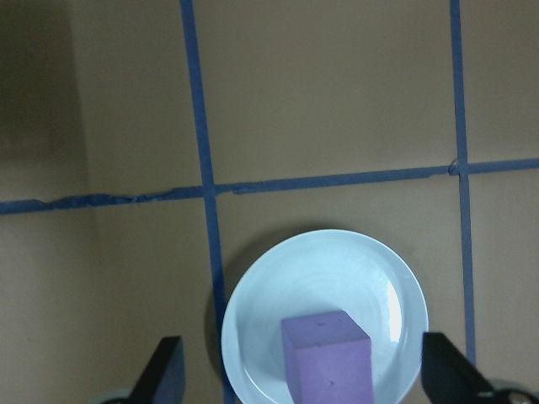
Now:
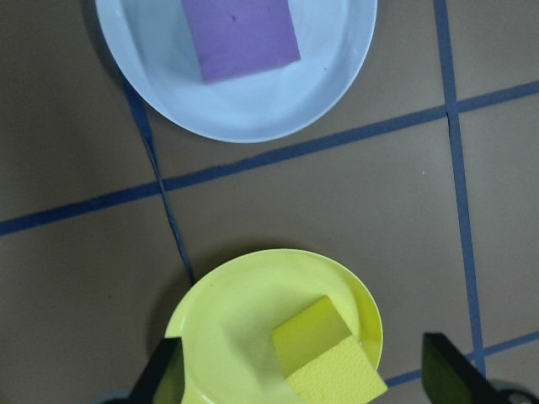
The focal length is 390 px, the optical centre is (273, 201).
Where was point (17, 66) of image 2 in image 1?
[150, 353]
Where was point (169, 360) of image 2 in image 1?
on the gripper
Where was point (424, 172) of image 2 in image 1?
out of view
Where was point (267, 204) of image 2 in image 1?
out of view
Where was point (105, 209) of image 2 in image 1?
out of view
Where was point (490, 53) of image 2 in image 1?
[516, 367]
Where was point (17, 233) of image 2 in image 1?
out of view
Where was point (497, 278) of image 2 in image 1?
out of view
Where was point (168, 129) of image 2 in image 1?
out of view
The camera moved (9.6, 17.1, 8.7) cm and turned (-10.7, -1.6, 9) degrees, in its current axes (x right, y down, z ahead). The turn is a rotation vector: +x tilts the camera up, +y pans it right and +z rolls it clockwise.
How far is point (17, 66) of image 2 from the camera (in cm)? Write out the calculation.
In image 1: (150, 353)
Lens distortion: small
Without the rotation = (150, 353) rotated by (10.7, 1.6, -9) degrees = (186, 289)
Parallax in y = 289 - 66 = 223 px
Pixels from centre = 289 - 201 = 88 px
Depth = (focal length · move down - pixels from centre · move ahead) / parallax = (390 · 17.1 - 88 · 8.7) / 223 = (6669 - 765.6) / 223 = 5903.4 / 223 = 26.5 cm
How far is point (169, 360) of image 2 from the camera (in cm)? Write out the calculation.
In image 1: it moves with the camera, so can't triangulate
Depth ≈ 12.7 cm
